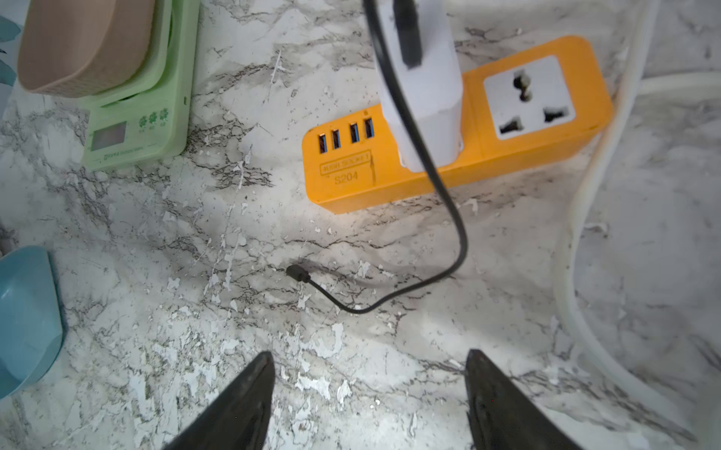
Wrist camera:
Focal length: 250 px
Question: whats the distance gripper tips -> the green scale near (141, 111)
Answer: It's 29.8 cm.

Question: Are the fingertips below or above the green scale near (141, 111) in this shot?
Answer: In the shot, the fingertips are below the green scale near (141, 111).

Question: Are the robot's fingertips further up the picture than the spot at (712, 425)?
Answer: Yes.

